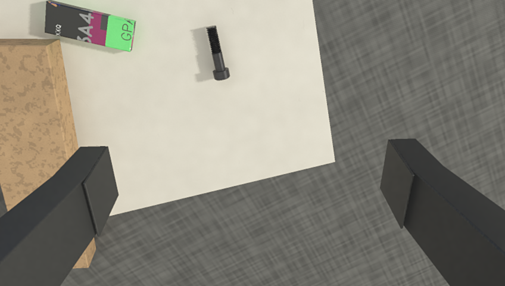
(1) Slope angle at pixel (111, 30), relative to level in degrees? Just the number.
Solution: 0
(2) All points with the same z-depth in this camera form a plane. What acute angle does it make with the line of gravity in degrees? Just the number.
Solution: 65
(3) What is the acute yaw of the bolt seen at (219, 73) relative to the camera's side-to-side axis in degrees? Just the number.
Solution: 80
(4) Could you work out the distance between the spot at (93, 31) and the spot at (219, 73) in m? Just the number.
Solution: 0.092
